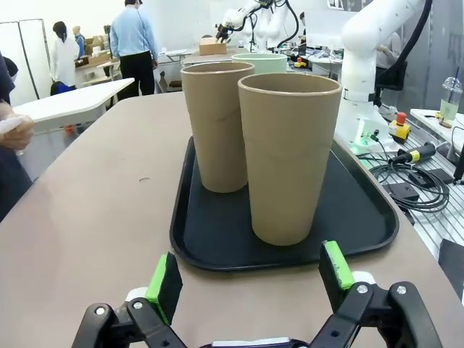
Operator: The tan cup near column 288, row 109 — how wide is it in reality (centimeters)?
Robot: 7.0 centimeters
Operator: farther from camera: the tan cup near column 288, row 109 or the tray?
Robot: the tray
